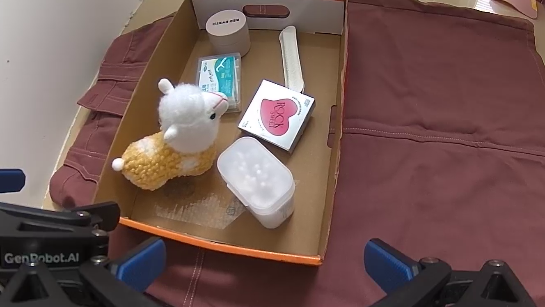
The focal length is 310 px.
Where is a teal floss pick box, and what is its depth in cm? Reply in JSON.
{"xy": [221, 75], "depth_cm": 36.3}
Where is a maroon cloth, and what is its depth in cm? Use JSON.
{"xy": [451, 139], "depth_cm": 32.3}
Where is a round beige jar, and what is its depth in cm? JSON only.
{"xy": [227, 30], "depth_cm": 36.4}
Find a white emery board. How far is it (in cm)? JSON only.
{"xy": [293, 58], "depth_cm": 37.6}
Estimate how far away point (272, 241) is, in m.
0.31
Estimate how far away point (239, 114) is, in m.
0.37
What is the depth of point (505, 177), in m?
0.29
